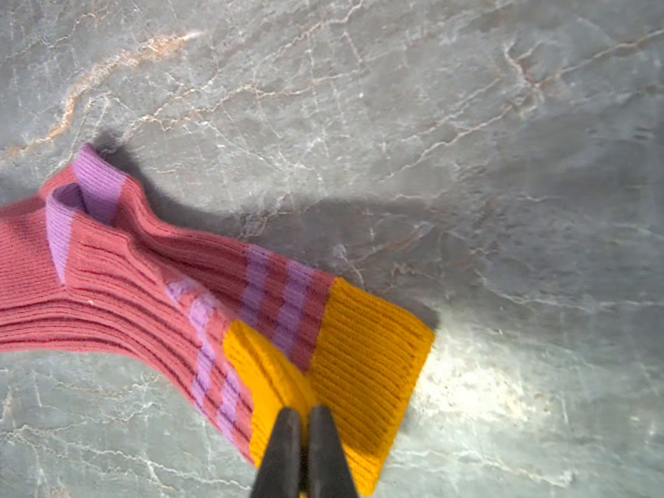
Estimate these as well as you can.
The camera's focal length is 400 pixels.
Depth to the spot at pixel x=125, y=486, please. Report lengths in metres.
0.234 m

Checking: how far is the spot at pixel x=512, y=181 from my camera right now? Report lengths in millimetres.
136 mm

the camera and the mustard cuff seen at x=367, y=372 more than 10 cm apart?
Yep

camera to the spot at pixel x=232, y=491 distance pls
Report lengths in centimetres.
20.3 cm

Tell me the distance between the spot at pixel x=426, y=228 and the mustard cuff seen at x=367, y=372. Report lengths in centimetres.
5.4 cm

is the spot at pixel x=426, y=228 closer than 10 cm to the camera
Nope

